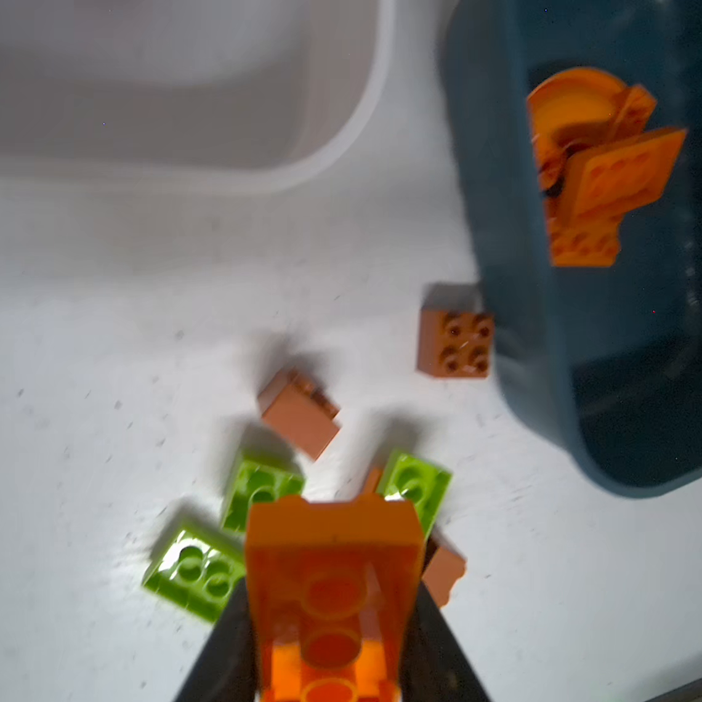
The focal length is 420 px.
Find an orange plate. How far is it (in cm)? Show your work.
Position in the image: (330, 576)
Opposite edges: (251, 614), (411, 614)
Size in pixels = 411 - 251 = 160 px
Real size ≈ 3.0 cm
Depth = focal length × real size / size in pixels = 420 × 3.0 / 160 = 7.9 cm
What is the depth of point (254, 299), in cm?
20.1
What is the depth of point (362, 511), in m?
0.078
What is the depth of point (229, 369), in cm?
20.3
